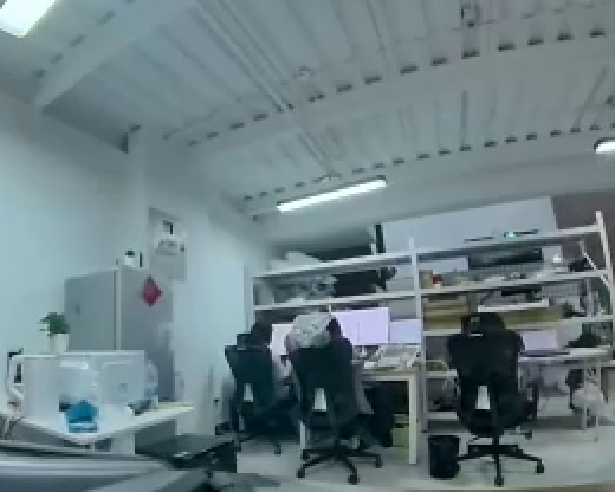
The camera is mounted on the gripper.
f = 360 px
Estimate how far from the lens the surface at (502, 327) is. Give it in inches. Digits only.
88.6
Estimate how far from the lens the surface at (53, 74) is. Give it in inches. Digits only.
73.5
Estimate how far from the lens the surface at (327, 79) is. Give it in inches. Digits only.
104.5
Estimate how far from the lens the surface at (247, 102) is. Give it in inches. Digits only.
110.2
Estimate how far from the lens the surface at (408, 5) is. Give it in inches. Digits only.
80.3
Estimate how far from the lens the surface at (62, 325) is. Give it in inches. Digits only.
51.4
